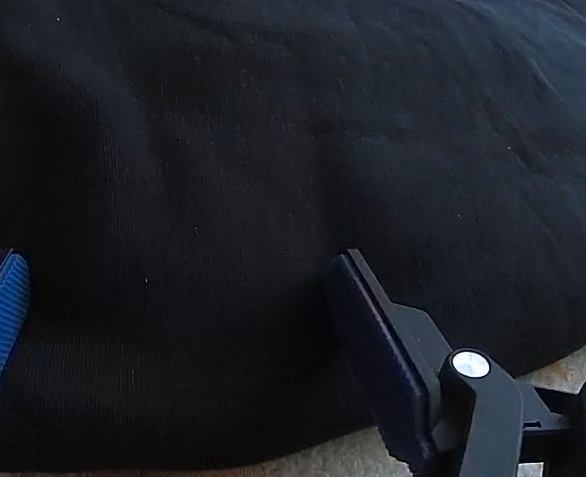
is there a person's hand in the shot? no
Quick one: depth of the black garment @ [260, 119], in millimetres? 143 mm
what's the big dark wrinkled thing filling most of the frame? It's a piece of black fabric, maybe a garment.
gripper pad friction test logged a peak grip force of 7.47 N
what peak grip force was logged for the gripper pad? 7.47 N
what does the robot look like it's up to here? probably grasping or handling cloth
